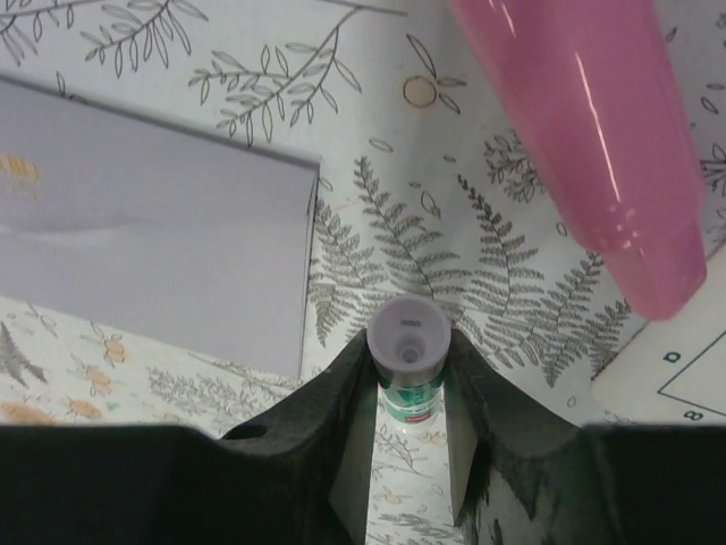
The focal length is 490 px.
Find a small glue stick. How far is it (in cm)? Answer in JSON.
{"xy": [410, 326], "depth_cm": 13.2}
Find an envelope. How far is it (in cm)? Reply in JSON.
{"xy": [109, 218], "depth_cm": 17.5}
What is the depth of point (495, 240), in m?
0.15
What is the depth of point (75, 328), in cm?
22.8
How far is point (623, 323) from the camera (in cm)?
16.4
